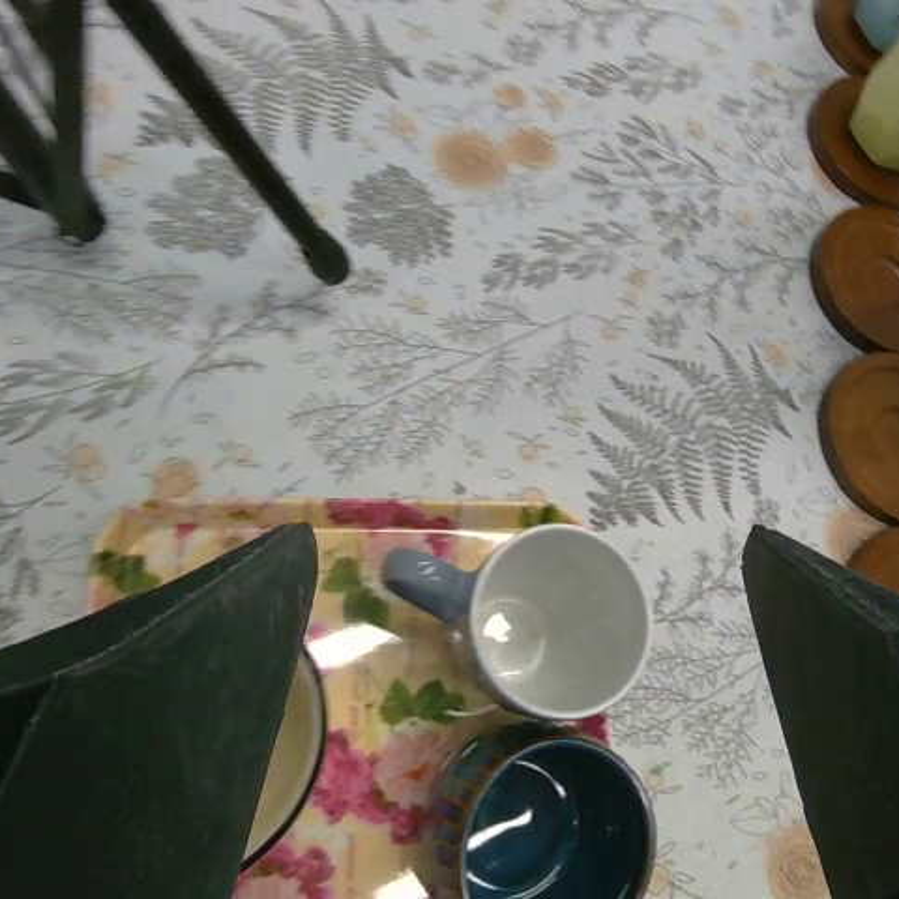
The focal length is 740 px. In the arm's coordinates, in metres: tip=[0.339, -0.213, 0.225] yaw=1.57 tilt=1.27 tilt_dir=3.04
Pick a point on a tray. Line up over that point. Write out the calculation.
Tray: at (392, 682)
Going straight down, the gripper lands at: (395, 651)
Gap right in the picture ≈ 0.000 m
Gap up in the picture ≈ -0.013 m
Picture right, in the arm's axes = (cos(yaw), sin(yaw)) = (cos(1.57), sin(1.57)) = (0.001, 1.000)
Picture up, in the arm's axes = (-sin(yaw), cos(yaw)) = (-1.000, 0.001)
Move = gap right × picture right + gap up × picture up = 0.000 × (0.001, 1.000) + (-0.013) × (-1.000, 0.001) = (0.013, 0.000) m
Target = tip + move = (0.339, -0.213) + (0.013, 0.000) = (0.352, -0.213) m
Length of the move = √(0.013² + 0.000²) = 0.013 m
Already lined up (within 0.02 m)? 0.013 < 0.02, so yes
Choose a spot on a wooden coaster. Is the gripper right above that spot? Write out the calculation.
Wooden coaster: at (883, 281)
Going straight down, the gripper lands at: (395, 651)
Gap right in the picture ≈ 0.295 m
Gap up in the picture ≈ 0.245 m
Picture right, in the arm's axes = (cos(yaw), sin(yaw)) = (cos(1.57), sin(1.57)) = (0.001, 1.000)
Picture up, in the arm's axes = (-sin(yaw), cos(yaw)) = (-1.000, 0.001)
Move = gap right × picture right + gap up × picture up = 0.295 × (0.001, 1.000) + 0.245 × (-1.000, 0.001) = (-0.245, 0.295) m
Target = tip + move = (0.339, -0.213) + (-0.245, 0.295) = (0.094, 0.082) m
Length of the move = √((-0.245)² + 0.295²) = 0.383 m
Lined up (within 0.02 m)? 0.383 ≥ 0.02, so no
